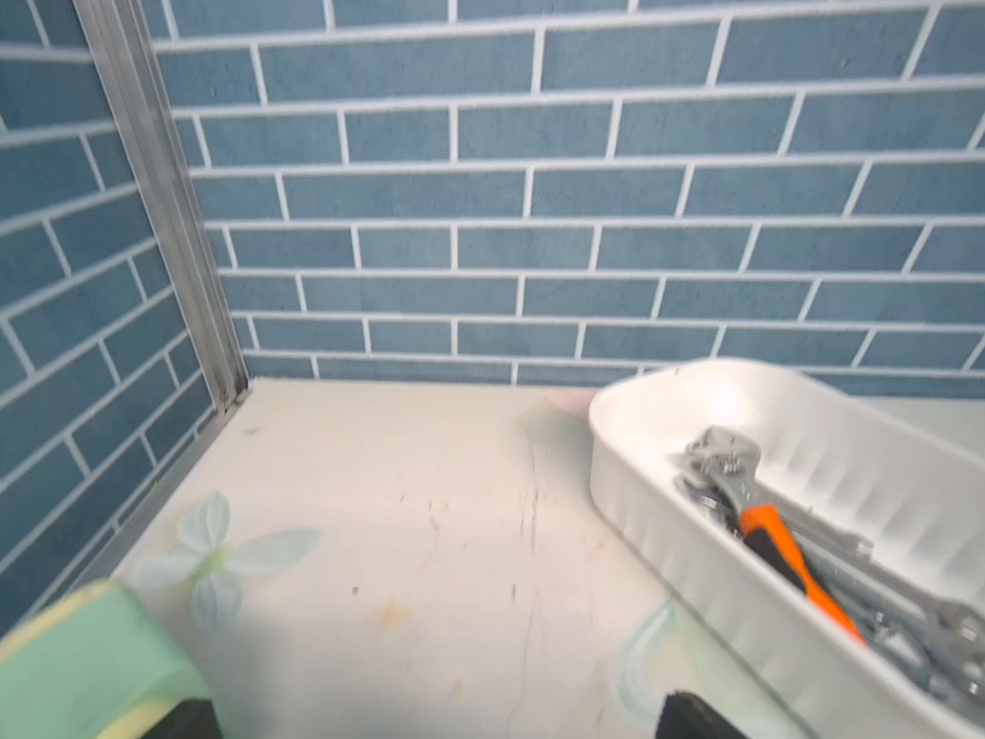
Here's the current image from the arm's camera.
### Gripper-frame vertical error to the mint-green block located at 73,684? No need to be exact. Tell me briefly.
Go 5 cm down.

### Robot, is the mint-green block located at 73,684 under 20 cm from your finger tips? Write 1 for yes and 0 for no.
1

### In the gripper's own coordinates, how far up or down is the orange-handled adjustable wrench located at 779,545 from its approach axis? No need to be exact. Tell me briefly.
Move the gripper 9 cm down.

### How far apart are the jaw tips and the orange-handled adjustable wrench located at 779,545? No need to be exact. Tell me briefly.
Close to 27 cm.

